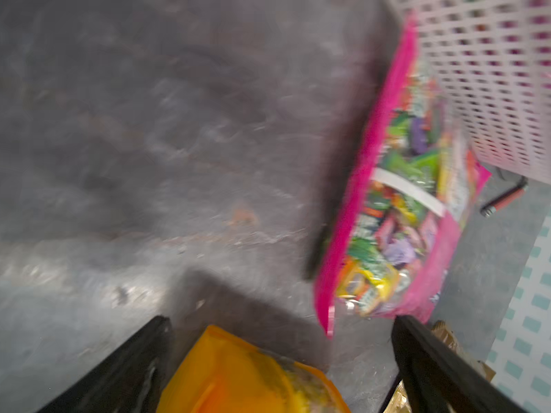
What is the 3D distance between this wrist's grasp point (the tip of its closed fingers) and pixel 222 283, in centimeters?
7.1

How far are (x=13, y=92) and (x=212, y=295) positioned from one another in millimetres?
132

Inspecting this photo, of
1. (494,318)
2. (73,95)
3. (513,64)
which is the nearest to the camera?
(73,95)

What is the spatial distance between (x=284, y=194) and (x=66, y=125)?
12.0cm

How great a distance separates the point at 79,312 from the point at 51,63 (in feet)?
0.357

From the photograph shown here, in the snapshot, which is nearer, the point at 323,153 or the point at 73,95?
the point at 73,95

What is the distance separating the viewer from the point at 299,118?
159 mm

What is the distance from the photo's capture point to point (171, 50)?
115mm

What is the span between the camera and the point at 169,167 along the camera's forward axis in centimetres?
12.6

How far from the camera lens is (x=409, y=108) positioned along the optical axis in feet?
0.575

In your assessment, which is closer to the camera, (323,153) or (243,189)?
(243,189)

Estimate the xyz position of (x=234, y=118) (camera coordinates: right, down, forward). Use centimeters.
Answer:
(-2.4, -5.0, 13.7)

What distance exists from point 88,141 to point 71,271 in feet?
0.196

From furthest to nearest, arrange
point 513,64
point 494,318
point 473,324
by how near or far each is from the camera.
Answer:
point 494,318
point 473,324
point 513,64

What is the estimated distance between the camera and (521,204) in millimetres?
471

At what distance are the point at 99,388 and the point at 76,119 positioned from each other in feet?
0.329

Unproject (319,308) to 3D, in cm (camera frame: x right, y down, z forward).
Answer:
(3.2, 7.0, 17.1)

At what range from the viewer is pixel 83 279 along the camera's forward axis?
0.388ft

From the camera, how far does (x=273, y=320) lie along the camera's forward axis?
186 millimetres

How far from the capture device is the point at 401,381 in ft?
1.077

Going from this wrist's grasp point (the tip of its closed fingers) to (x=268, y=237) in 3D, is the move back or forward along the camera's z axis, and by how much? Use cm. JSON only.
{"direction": "forward", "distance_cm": 7.0}

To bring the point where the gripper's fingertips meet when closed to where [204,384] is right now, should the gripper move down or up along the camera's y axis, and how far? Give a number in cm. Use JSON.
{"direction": "down", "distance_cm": 3.8}

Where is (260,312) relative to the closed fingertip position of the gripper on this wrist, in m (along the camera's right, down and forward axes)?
(-0.013, 0.028, 0.082)

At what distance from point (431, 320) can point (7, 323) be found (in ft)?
1.460

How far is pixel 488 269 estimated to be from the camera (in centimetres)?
44.1

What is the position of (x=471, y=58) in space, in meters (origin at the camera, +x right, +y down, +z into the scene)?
(0.134, -0.095, 0.152)

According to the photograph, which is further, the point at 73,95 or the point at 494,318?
the point at 494,318
